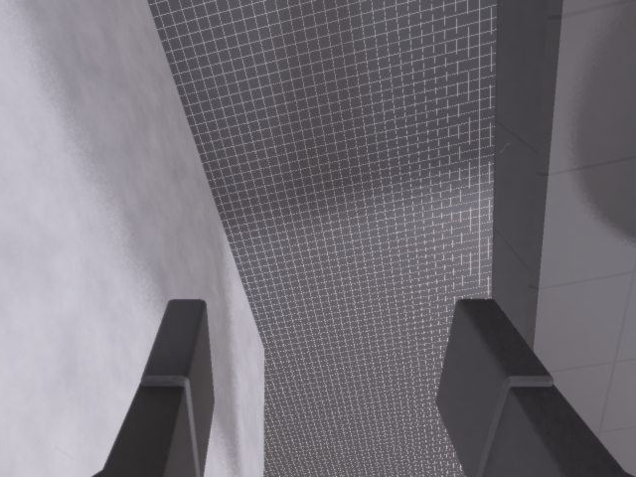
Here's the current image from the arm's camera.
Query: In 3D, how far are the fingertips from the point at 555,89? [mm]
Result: 80 millimetres.
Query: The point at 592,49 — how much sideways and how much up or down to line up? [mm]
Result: Right by 59 millimetres, up by 52 millimetres.
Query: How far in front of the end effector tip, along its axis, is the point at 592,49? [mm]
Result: 40 millimetres.
